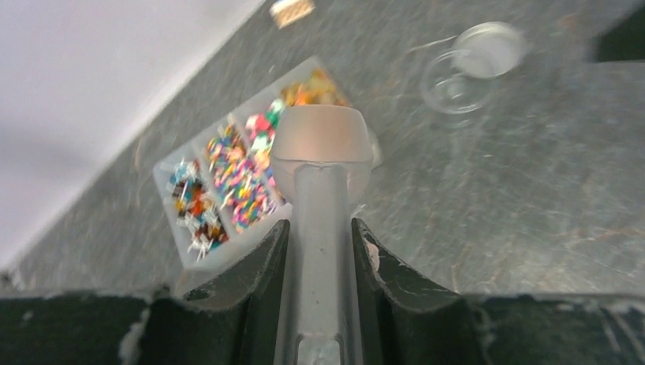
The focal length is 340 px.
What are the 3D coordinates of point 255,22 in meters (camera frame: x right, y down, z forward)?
(-0.121, -0.287, 0.611)

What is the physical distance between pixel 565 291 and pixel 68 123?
28.45 inches

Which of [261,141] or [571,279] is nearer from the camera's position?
[571,279]

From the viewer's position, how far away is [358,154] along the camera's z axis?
6.97 inches

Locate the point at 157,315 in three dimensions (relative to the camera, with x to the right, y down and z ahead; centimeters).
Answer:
(-1.7, 1.4, 3.5)

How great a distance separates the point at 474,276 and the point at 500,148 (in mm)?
158

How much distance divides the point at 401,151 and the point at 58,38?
0.499 m

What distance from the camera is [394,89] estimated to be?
482mm

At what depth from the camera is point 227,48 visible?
0.611m

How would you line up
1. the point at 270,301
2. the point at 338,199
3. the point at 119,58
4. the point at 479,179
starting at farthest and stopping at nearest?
1. the point at 119,58
2. the point at 479,179
3. the point at 338,199
4. the point at 270,301

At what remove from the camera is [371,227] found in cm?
43.2

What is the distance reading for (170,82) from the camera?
2.024 feet

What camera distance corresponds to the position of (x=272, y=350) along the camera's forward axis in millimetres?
86

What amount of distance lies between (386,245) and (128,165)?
46.6 centimetres

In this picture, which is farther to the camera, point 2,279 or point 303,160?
point 2,279

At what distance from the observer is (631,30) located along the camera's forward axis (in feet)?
0.662

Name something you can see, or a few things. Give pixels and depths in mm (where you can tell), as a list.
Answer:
- translucent scoop (322,135): 179 mm
- clear cup (450,92)
- candies (237,177): 471 mm

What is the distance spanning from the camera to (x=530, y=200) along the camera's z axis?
0.386 m
